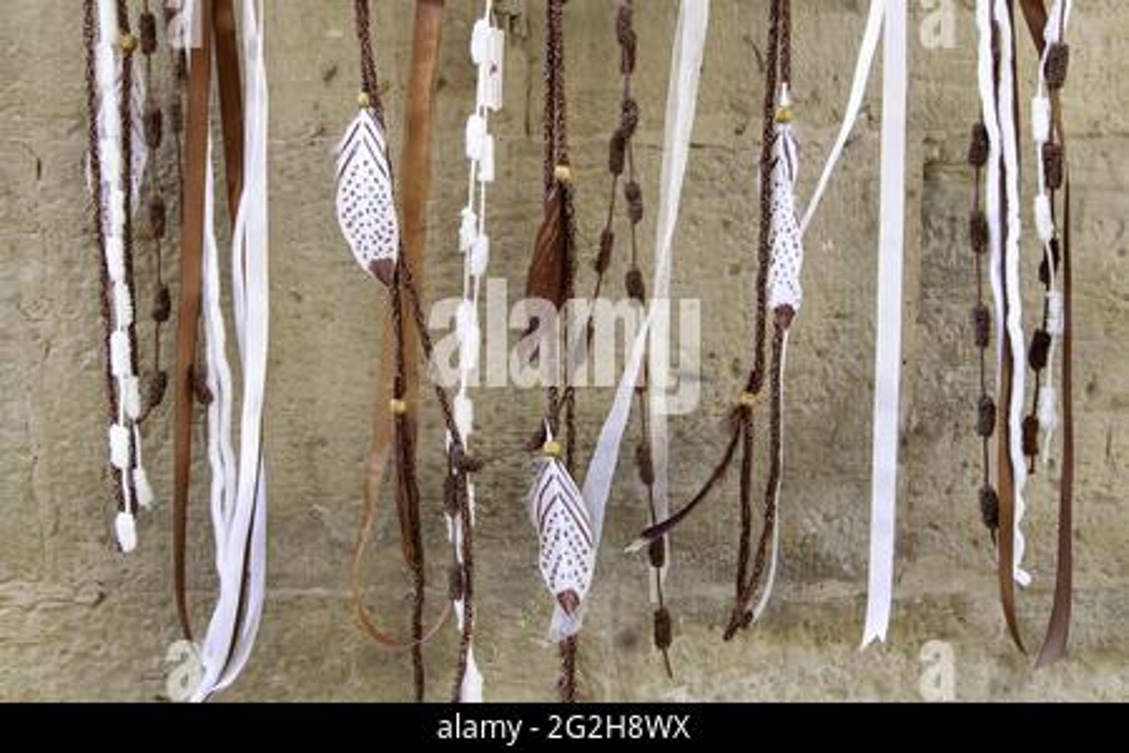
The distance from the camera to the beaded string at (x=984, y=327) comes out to 84 centimetres.
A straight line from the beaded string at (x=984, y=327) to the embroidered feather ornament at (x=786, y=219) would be 11 centimetres long.
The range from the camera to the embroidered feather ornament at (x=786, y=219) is 79 centimetres.
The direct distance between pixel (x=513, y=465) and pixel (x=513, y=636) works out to 8 centimetres.
